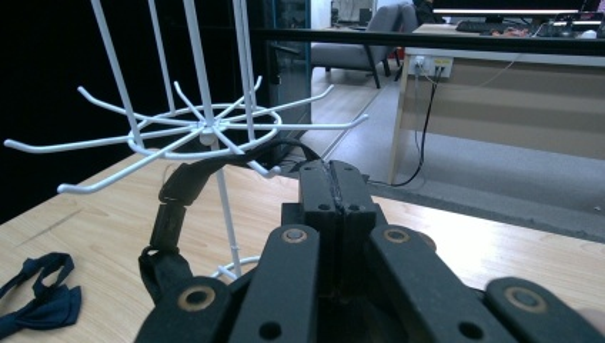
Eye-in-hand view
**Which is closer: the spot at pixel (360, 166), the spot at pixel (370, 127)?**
the spot at pixel (360, 166)

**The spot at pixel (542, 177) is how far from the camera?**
5.6 ft

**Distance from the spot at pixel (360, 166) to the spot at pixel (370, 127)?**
1.9 ft

